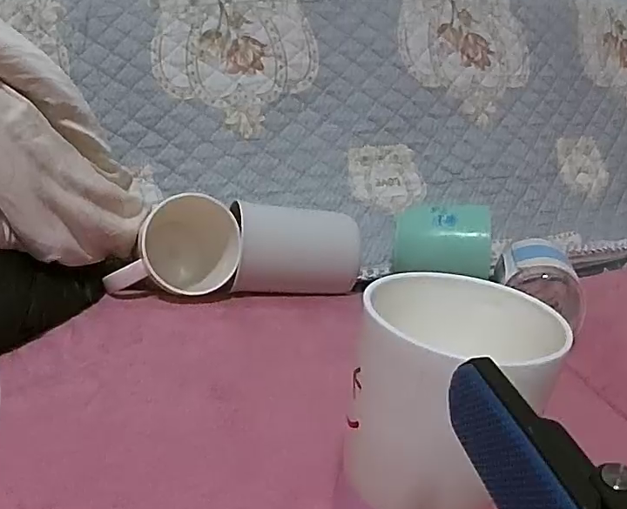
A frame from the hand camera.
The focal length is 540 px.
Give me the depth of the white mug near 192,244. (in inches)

Approx. 17.0 in

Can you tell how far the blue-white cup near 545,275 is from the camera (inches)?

Approx. 16.5 in

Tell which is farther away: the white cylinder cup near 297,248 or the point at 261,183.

The point at 261,183

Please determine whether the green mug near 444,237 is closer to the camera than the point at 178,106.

Yes

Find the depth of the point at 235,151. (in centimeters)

Approx. 57.9 cm

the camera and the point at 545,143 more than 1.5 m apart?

No

